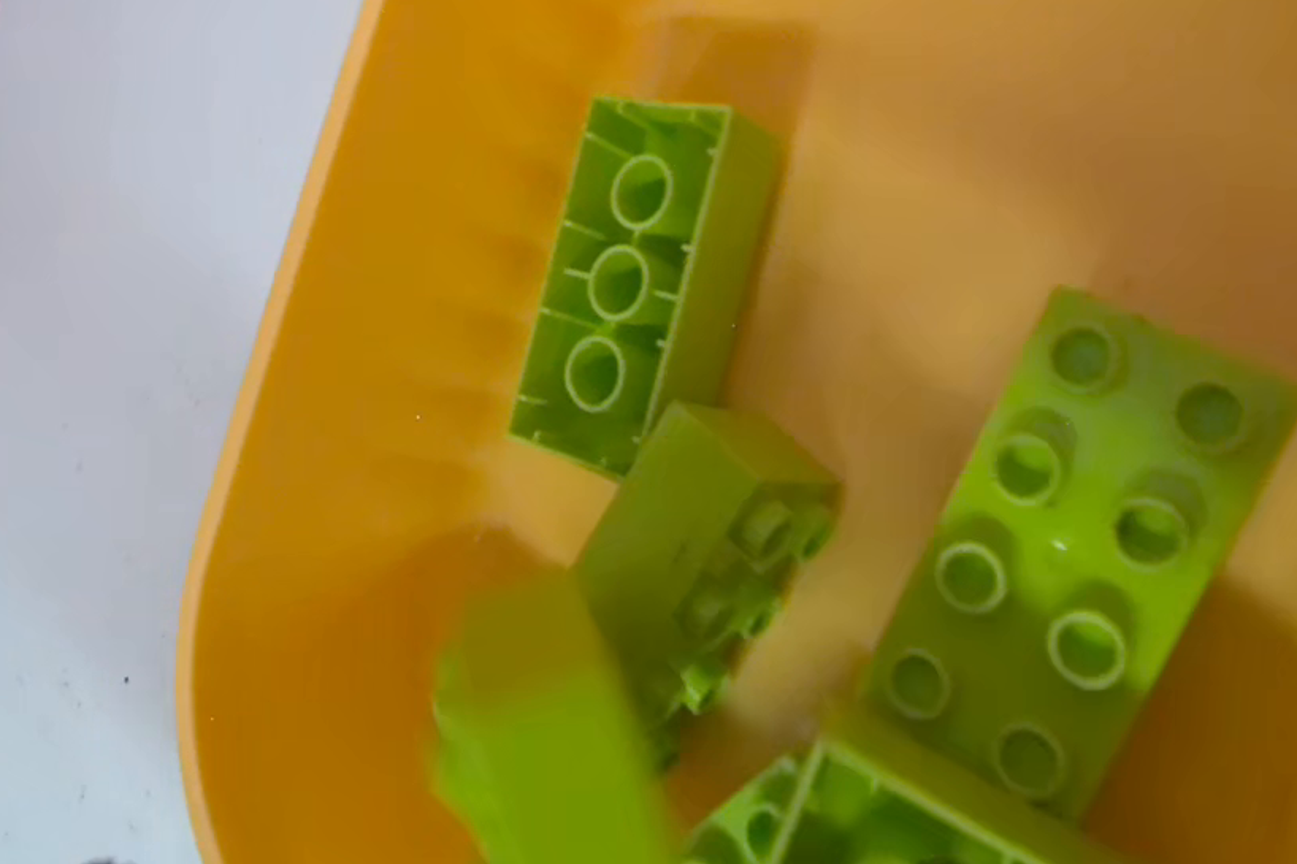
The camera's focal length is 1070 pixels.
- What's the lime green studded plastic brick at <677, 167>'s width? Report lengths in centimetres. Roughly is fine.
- 4 cm, roughly.
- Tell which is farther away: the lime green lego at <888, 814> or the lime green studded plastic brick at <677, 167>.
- The farther one is the lime green studded plastic brick.
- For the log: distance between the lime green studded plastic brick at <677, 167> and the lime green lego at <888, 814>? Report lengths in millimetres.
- Close to 103 mm.
